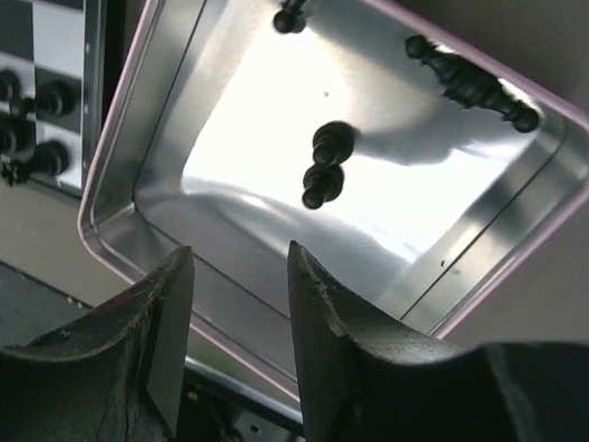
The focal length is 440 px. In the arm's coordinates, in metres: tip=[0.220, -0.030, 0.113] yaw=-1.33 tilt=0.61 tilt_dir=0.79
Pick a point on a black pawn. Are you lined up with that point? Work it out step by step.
Black pawn: pixel (49, 158)
Going straight down, the gripper lands at: (301, 179)
Offset right in the image ~ -0.155 m
Offset up in the image ~ -0.003 m
Image right, in the arm's axes = (cos(yaw), sin(yaw)) = (cos(-1.33), sin(-1.33)) = (0.238, -0.971)
Image up, in the arm's axes = (-sin(yaw), cos(yaw)) = (0.971, 0.238)
Move = offset right * image right + offset up * image up = -0.155 * (0.238, -0.971) + (-0.003) * (0.971, 0.238) = (-0.040, 0.150) m
New position = tip + move = (0.220, -0.030) + (-0.040, 0.150) = (0.180, 0.120) m
Distance to move = sqrt((-0.040)**2 + 0.150**2) = 0.155 m
Lined up (within 0.02 m)? 0.155 >= 0.02, so no
